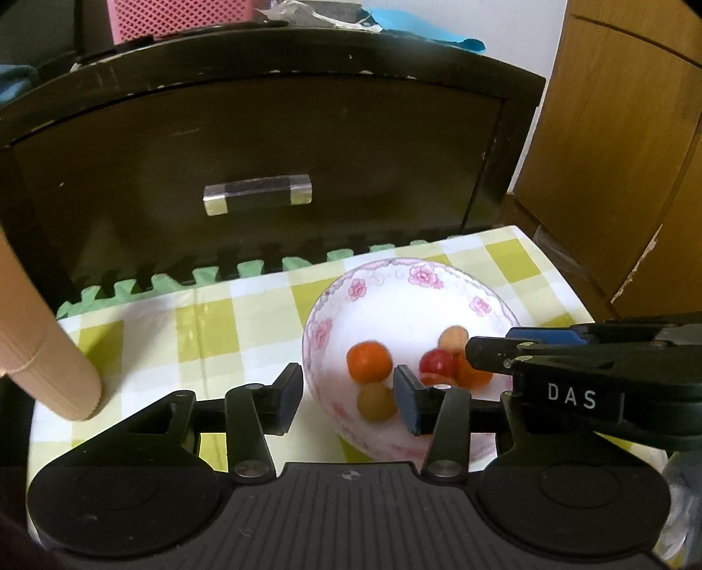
(1) What 3D move in camera directions (left/right, up/down, forward/back) takes the white flowered plate at (400,303) to the position of the orange at (369,361)?
Options: left 32mm; up 39mm; back 63mm | right 32mm; up 39mm; back 63mm | left 32mm; down 39mm; back 63mm | right 32mm; down 39mm; back 63mm
Solution: left 32mm; down 39mm; back 63mm
(2) Is the orange at (369,361) narrow enough to go between the gripper's fingers at their full opening of 50mm?
Options: No | Yes
Solution: Yes
